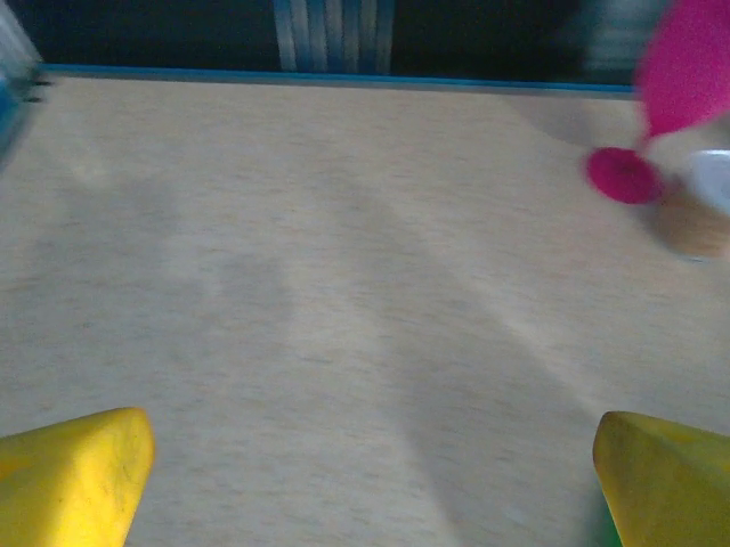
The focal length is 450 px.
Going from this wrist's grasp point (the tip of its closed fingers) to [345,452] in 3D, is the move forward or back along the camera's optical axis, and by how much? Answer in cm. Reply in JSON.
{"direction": "forward", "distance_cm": 20.7}

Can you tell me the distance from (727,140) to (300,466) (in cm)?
53.9

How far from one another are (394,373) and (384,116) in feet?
0.940

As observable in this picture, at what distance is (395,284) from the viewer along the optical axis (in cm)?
37.0

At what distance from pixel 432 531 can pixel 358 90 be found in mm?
437

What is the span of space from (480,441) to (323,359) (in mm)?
126

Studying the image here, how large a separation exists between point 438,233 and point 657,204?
215 mm

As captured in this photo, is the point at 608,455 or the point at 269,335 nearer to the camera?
the point at 608,455

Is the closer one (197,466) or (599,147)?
(197,466)

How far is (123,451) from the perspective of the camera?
8.5 centimetres

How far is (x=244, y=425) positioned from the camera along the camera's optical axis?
308mm

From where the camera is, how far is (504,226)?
40.5 centimetres

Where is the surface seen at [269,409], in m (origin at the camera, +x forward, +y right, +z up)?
(0.314, -0.067, -0.097)

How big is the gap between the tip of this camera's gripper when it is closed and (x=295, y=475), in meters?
0.228

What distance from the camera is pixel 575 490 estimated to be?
29.1 centimetres

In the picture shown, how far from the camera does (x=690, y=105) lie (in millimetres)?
351

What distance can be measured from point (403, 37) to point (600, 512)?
47.7cm

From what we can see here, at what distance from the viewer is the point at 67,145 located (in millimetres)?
450

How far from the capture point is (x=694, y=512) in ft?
0.217

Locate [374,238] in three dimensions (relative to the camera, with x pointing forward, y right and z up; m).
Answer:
(0.394, 0.009, 0.030)

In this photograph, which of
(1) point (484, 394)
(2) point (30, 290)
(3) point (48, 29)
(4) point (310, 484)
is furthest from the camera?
(3) point (48, 29)

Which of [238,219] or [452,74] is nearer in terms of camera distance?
[238,219]

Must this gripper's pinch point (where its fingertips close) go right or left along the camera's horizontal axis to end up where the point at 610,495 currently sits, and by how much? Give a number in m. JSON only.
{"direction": "right", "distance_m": 0.048}

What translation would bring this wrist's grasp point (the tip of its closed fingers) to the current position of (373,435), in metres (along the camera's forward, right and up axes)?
(0.213, 0.005, -0.079)

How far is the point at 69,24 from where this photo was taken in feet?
1.623

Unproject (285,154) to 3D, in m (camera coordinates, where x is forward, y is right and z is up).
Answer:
(0.449, -0.080, 0.120)

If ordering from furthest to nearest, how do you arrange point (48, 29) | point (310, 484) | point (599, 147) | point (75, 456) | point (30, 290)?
point (48, 29), point (599, 147), point (30, 290), point (310, 484), point (75, 456)
